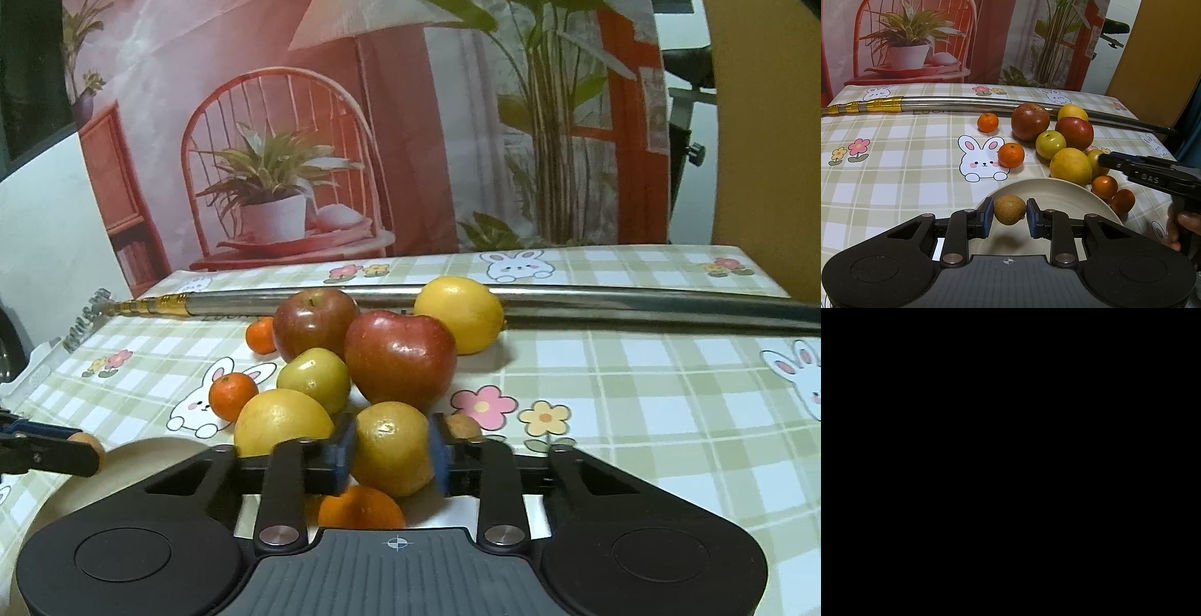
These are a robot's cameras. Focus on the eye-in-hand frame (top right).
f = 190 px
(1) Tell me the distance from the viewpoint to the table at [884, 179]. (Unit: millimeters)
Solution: About 211 mm.
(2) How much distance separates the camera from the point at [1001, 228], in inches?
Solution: 7.7 in or so.
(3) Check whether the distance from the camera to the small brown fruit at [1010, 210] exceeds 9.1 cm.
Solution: Yes.
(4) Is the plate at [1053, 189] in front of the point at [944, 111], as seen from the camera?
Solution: Yes.
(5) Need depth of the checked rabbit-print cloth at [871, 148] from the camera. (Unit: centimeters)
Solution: Somewhere near 24.1 cm.
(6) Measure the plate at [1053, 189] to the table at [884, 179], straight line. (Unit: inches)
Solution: roughly 8.7 in
